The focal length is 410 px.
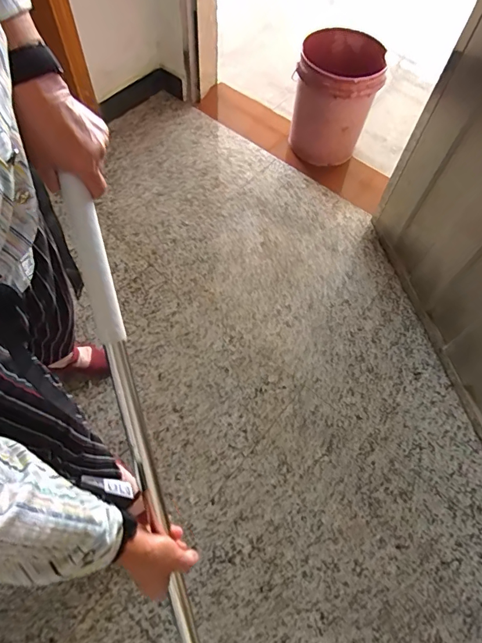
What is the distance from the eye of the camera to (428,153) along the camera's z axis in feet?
3.88

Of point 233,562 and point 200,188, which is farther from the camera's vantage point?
point 200,188

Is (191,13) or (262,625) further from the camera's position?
(191,13)

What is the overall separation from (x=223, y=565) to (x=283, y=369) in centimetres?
49.8

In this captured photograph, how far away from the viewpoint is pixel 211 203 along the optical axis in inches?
56.23

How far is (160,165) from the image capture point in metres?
1.50

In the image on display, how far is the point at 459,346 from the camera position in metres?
1.58

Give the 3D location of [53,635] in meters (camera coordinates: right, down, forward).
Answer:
(-0.384, 0.640, 0.845)

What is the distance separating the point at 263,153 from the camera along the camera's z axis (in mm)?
1544

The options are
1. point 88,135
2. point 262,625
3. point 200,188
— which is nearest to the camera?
point 88,135

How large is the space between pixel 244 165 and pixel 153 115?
42.1 cm

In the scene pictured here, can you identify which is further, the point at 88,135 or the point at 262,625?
the point at 262,625

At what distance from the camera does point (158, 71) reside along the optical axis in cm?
158.0

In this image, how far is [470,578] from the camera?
37.25 inches

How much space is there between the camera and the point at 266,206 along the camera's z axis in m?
1.42

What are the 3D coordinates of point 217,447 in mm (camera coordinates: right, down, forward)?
(-60, 319, 1050)

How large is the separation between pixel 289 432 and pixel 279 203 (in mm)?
783

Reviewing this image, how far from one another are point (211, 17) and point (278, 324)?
3.801 ft

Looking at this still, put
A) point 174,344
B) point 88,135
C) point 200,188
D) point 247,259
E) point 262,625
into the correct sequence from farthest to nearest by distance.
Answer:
point 200,188 > point 247,259 > point 174,344 > point 262,625 > point 88,135

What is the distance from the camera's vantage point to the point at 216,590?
0.90 meters

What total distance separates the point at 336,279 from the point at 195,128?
80.0 centimetres

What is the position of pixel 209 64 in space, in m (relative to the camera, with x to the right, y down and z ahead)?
(-0.122, -0.988, 1.593)

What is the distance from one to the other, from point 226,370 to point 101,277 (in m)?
0.73
